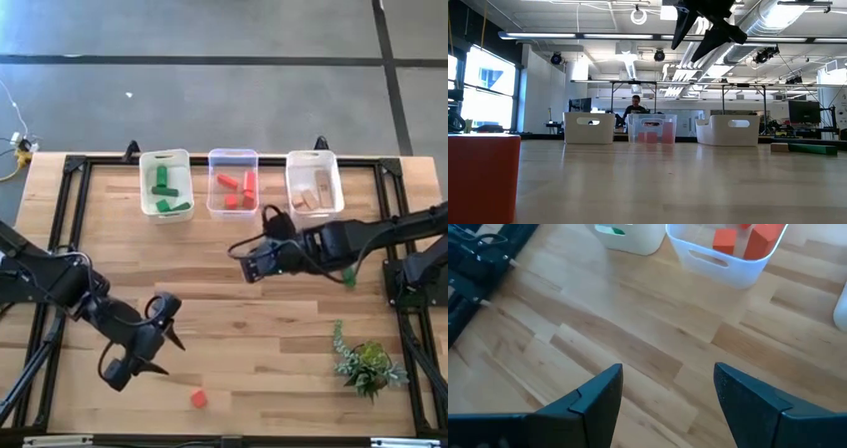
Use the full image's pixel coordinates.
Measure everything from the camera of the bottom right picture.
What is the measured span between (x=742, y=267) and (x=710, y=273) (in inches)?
2.67

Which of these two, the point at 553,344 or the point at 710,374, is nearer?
the point at 710,374

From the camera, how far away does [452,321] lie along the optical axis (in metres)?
0.423

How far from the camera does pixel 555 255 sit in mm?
433

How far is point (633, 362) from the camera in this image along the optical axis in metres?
0.315

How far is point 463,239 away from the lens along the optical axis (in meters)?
0.415

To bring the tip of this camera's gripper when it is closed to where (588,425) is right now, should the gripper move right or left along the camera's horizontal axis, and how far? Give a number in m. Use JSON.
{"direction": "left", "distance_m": 0.030}

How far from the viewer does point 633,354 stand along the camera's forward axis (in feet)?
1.050

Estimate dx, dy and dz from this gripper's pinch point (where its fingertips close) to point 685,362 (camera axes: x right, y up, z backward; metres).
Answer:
(0.040, -0.020, -0.185)

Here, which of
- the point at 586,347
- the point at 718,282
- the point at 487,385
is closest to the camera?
the point at 718,282

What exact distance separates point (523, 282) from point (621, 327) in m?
0.269

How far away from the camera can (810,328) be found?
264mm

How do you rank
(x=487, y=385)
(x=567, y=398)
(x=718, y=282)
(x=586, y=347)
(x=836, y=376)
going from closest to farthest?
(x=567, y=398), (x=836, y=376), (x=718, y=282), (x=586, y=347), (x=487, y=385)

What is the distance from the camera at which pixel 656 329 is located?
0.321m

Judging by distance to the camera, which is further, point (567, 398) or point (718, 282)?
point (718, 282)

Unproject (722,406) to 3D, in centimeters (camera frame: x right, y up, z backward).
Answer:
(3.4, -3.3, -9.5)

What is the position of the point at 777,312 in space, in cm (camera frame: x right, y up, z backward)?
(17.6, 3.4, -28.1)

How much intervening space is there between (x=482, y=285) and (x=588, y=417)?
1.716ft

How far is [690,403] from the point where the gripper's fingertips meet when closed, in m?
0.188

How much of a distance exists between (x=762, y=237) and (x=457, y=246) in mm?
547

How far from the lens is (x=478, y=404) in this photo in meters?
0.374

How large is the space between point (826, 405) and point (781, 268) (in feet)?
0.631

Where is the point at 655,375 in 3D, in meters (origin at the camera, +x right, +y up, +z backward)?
(0.007, -0.058, -0.301)

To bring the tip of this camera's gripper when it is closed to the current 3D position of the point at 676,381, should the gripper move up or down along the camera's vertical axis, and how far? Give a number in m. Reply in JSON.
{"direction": "down", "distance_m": 0.046}

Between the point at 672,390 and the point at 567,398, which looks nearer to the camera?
the point at 567,398

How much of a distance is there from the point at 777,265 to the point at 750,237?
0.214 feet

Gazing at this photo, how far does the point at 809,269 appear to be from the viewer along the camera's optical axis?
284 mm
